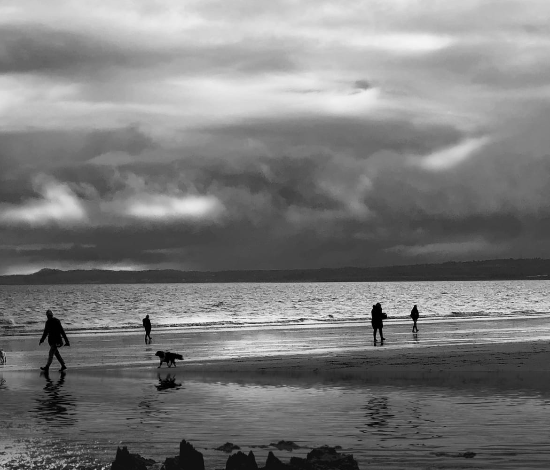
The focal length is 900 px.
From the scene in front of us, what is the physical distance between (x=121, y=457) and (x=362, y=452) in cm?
445

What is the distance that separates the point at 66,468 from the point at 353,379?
1506 cm

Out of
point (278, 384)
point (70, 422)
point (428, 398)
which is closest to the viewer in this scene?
point (70, 422)

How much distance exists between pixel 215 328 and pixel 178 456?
2296 inches

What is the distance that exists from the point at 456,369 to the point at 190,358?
12.8 meters

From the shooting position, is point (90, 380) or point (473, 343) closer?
point (90, 380)

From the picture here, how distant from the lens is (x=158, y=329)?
6955 centimetres

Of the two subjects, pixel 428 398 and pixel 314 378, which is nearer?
pixel 428 398

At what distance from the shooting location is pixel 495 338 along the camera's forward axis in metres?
47.7

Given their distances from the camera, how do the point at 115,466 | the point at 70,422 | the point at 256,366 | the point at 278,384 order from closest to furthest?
the point at 115,466, the point at 70,422, the point at 278,384, the point at 256,366

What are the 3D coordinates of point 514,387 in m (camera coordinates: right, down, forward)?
(6.32, 4.03, 23.82)

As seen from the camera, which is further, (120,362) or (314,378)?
(120,362)

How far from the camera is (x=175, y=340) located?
52.6m

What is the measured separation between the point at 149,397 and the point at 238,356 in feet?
48.3

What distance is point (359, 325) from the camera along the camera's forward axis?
71.5 metres

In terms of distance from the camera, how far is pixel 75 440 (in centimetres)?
1603

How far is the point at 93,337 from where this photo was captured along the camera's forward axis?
58.6 metres

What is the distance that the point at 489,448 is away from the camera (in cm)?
1472

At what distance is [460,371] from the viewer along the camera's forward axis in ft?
93.7

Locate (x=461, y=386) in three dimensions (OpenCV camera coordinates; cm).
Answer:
(505, 411, 2440)

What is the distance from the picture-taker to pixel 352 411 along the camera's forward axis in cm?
1988

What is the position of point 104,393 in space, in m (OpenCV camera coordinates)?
(-4.73, 4.40, 24.64)

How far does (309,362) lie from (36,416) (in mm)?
15772
